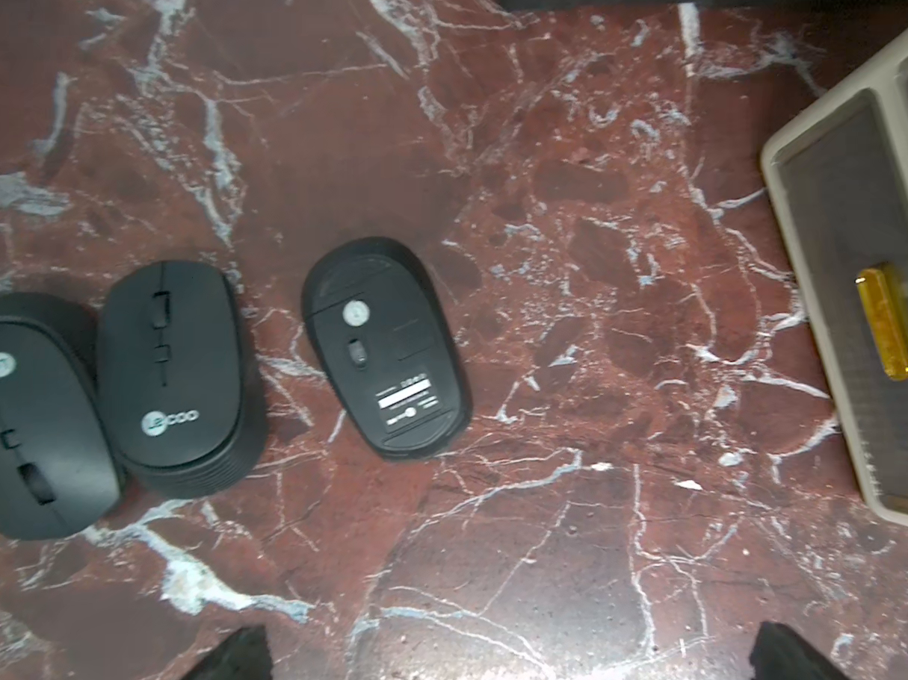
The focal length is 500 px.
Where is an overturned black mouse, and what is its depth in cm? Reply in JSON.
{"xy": [388, 347], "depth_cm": 22.3}
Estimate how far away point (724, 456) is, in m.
0.276
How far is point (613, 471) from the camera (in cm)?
26.5
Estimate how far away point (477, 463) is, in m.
0.255
